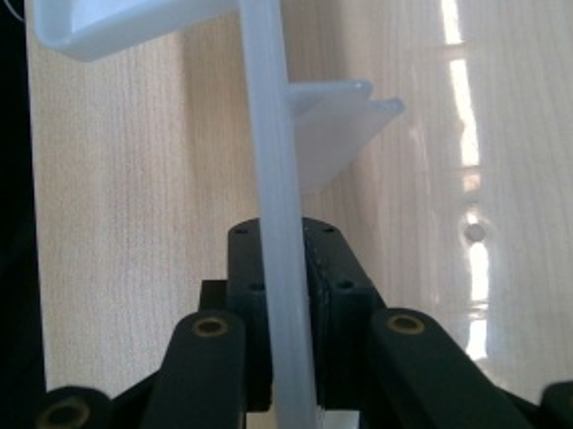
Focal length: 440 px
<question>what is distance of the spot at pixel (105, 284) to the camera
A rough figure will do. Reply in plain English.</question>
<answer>The depth of the spot at pixel (105, 284) is 6 inches.</answer>
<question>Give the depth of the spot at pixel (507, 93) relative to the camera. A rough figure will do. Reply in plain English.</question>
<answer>By my estimate, the spot at pixel (507, 93) is 7 inches from the camera.</answer>
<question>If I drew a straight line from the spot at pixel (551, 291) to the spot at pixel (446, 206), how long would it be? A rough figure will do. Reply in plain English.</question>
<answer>The 3D distance between the spot at pixel (551, 291) and the spot at pixel (446, 206) comes to 2 inches.</answer>
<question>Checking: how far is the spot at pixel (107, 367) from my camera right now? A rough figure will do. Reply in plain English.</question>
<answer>Looking through the camera, the spot at pixel (107, 367) is about 6 inches away.</answer>
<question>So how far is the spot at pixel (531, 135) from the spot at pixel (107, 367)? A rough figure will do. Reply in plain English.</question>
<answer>The 3D distance between the spot at pixel (531, 135) and the spot at pixel (107, 367) comes to 7 inches.</answer>
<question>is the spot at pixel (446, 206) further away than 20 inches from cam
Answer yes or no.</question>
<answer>No.</answer>
